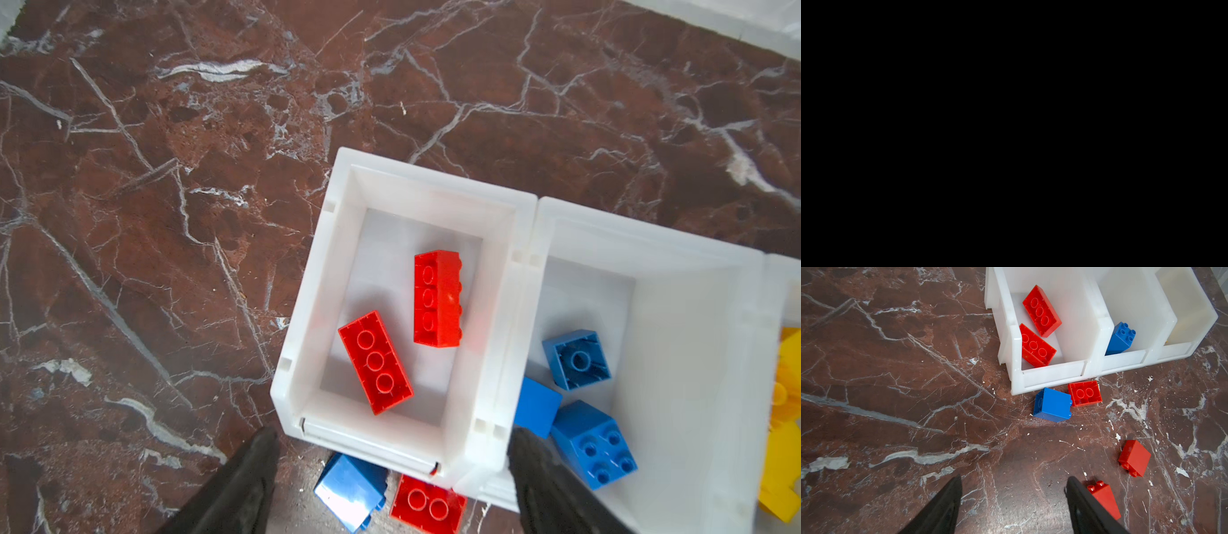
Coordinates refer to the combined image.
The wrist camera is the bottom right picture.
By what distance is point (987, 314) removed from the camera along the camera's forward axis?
0.786ft

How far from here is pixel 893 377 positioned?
0.612ft

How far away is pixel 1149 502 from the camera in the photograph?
227 millimetres

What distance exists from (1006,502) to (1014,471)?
34 mm

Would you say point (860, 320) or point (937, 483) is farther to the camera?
point (860, 320)

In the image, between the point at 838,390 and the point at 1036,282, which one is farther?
the point at 1036,282

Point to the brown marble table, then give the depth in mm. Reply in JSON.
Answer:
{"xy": [893, 382], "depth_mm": 185}

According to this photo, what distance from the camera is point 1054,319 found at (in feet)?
0.740

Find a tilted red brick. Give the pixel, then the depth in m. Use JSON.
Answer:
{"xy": [1135, 457], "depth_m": 0.221}

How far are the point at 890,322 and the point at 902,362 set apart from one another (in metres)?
0.058

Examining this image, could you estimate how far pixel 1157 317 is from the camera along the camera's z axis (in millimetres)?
221

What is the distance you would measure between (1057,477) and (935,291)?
0.309 meters

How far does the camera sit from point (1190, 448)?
0.271m

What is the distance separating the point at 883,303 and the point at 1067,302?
25.7 centimetres

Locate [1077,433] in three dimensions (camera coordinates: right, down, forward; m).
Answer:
(0.096, 0.048, 0.226)

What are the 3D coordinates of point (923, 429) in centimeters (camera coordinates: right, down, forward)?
(-10.8, 3.4, 18.1)

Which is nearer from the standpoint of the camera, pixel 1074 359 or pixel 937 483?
pixel 937 483

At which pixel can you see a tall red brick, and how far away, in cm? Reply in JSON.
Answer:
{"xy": [1103, 498], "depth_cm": 19.5}

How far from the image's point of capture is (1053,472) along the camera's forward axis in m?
0.204

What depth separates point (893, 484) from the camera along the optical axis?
0.531 feet
